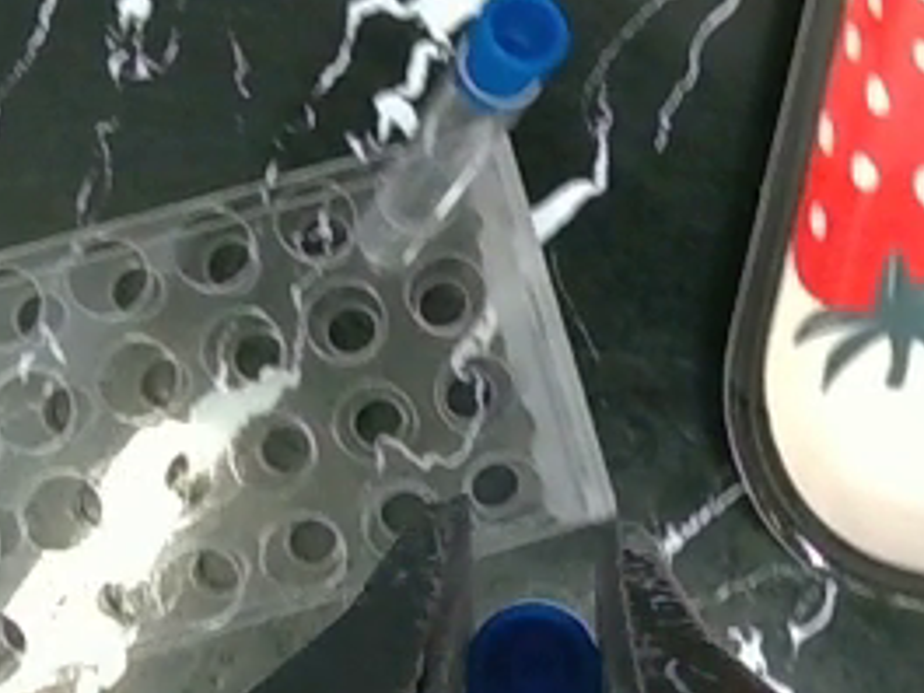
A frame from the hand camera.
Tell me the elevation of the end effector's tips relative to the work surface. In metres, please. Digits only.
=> 0.131
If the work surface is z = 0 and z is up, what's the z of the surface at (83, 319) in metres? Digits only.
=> 0.000
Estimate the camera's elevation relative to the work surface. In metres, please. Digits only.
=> 0.280
